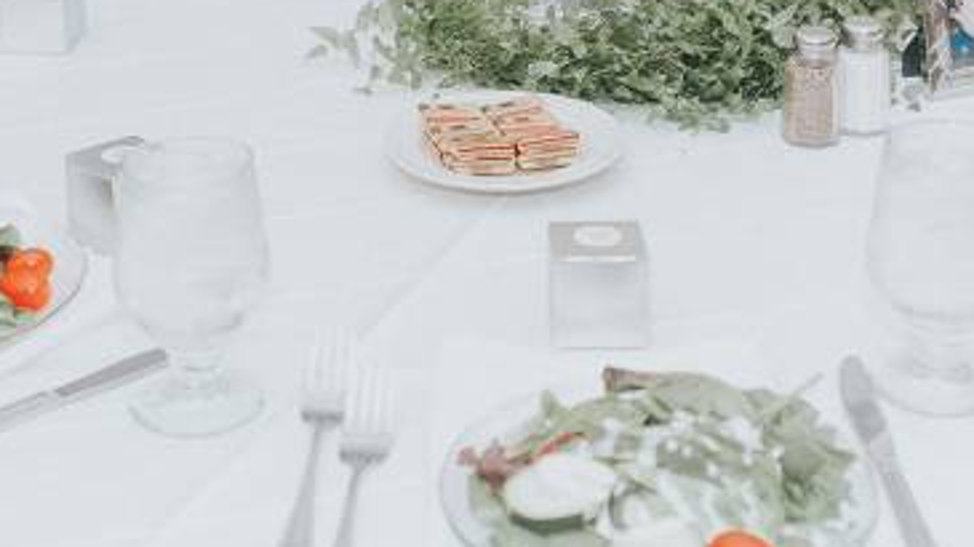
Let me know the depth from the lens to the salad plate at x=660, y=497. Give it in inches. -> 50.9 in
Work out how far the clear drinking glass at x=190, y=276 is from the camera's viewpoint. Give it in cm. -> 137.5 cm
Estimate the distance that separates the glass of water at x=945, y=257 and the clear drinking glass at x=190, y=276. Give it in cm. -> 34.4 cm
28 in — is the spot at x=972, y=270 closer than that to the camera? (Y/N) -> N
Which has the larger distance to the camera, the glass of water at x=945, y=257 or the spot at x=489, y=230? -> The spot at x=489, y=230
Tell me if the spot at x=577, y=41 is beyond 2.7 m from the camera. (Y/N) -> N
